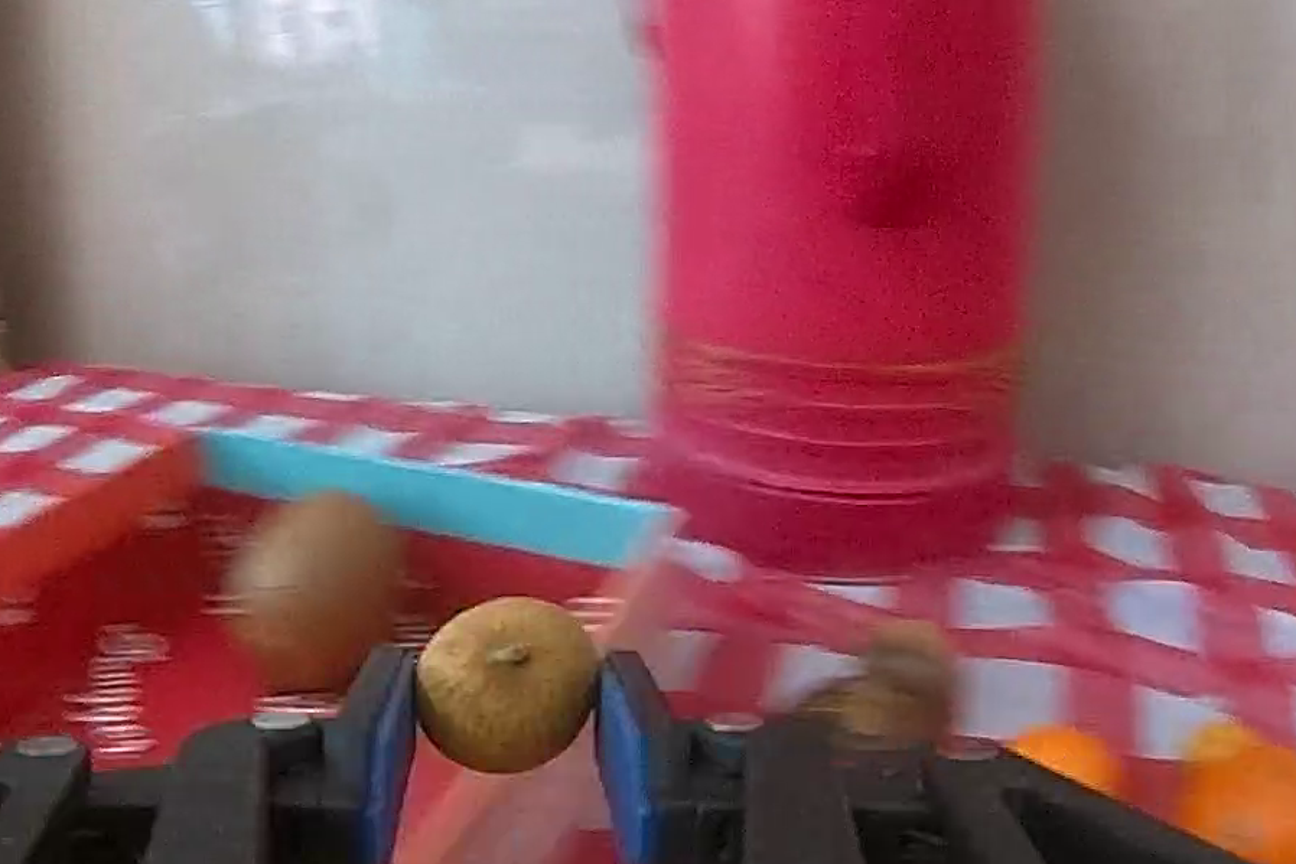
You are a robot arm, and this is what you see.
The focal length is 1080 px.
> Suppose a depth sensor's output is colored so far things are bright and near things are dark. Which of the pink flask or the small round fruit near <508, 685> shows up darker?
the small round fruit
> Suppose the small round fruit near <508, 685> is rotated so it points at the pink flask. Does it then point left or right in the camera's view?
right
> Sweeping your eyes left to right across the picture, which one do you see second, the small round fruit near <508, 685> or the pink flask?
the pink flask
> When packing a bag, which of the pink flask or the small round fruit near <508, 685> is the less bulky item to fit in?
the small round fruit
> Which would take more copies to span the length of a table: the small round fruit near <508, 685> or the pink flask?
the small round fruit
